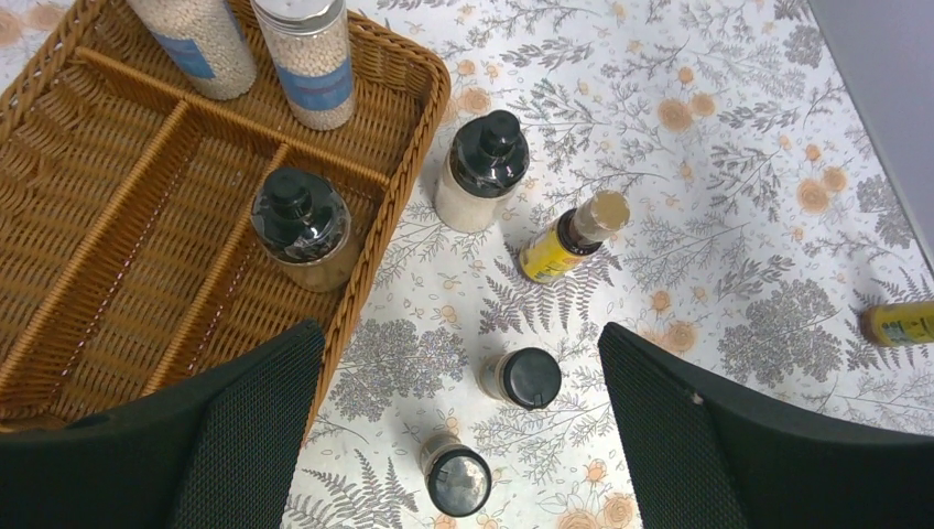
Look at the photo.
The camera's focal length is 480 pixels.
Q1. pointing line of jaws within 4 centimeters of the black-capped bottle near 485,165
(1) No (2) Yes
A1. (1)

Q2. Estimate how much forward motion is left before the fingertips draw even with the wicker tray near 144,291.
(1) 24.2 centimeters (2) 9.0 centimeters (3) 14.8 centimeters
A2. (3)

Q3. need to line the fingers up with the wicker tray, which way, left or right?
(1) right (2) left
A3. (2)

